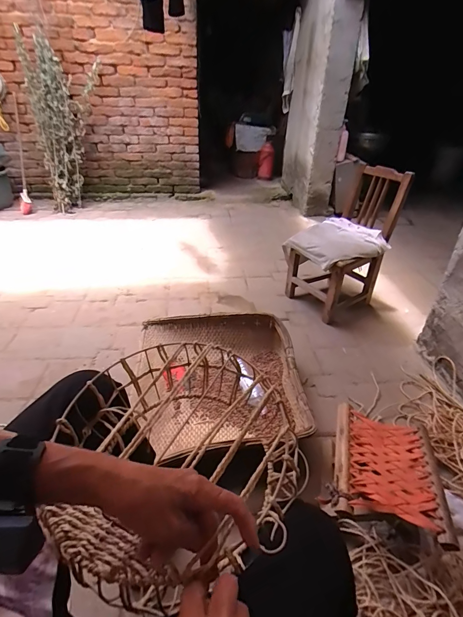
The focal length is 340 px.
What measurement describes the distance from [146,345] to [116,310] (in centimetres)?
36.3

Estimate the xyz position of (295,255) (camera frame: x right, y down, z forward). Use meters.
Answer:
(0.309, -0.255, 1.615)

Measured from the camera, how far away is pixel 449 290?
4.083ft

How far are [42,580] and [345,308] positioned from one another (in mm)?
1499

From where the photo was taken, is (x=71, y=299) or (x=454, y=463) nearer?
(x=454, y=463)

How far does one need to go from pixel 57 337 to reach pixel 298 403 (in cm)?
102.9

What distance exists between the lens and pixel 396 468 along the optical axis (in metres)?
0.762

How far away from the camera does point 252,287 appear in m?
1.851

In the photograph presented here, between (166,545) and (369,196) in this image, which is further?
(369,196)

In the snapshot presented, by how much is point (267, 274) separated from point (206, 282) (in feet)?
1.341

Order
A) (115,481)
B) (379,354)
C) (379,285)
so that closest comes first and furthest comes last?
(115,481) → (379,354) → (379,285)

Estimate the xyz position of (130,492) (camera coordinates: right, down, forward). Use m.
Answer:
(-0.082, 0.150, 0.274)

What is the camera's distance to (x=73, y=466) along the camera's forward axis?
0.275 metres

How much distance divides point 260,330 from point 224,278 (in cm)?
66.3

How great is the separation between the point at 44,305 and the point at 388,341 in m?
1.624

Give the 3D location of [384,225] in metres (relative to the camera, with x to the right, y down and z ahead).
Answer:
(0.696, -0.380, 1.535)

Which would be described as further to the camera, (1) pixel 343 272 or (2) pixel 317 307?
(2) pixel 317 307

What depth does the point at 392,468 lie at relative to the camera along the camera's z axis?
2.495 feet

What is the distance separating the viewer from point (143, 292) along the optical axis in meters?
1.746

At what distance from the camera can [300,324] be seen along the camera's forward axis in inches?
61.70

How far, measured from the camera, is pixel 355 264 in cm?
142.8

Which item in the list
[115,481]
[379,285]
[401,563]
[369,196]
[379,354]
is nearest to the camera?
[115,481]

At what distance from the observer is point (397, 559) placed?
711 mm
